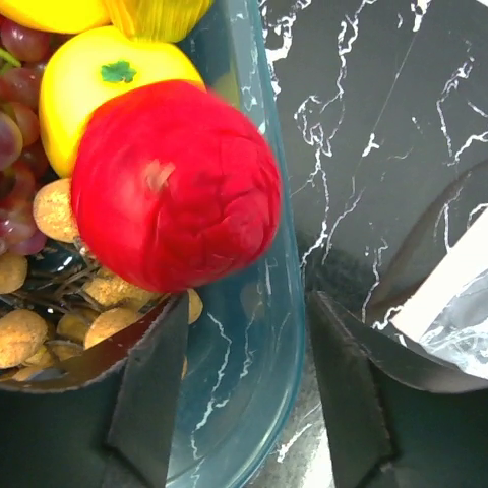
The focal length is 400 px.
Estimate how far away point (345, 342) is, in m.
0.094
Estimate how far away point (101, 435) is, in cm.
6.2
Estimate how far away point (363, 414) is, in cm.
7.5
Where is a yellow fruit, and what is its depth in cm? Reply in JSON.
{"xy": [100, 65], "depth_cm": 14.0}
